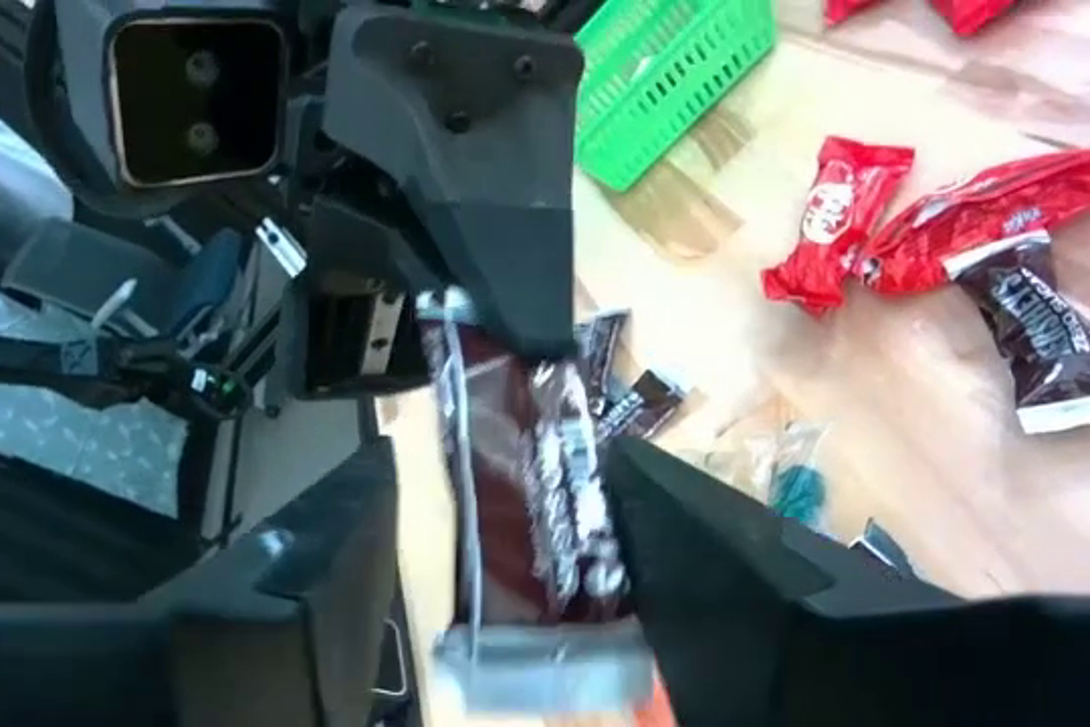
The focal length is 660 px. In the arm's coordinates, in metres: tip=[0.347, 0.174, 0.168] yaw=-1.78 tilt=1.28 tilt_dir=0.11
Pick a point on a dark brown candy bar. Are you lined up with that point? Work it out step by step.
Dark brown candy bar: at (1050, 342)
Where the gripper would land if lowered straight down: (532, 477)
Offset right in the image ≈ 0.083 m
Offset up in the image ≈ 0.085 m
Image right, in the arm's axes = (cos(yaw), sin(yaw)) = (cos(-1.78), sin(-1.78)) = (-0.208, -0.978)
Image up, in the arm's axes = (-sin(yaw), cos(yaw)) = (0.978, -0.208)
Move = offset right × image right + offset up × image up = 0.083 × (-0.208, -0.978) + 0.085 × (0.978, -0.208) = (0.066, -0.099) m
Target = tip + move = (0.347, 0.174) + (0.066, -0.099) = (0.413, 0.075) m
Distance to move = √(0.066² + (-0.099)²) = 0.119 m
Lined up (within 0.02 m)? 0.119 ≥ 0.02, so no
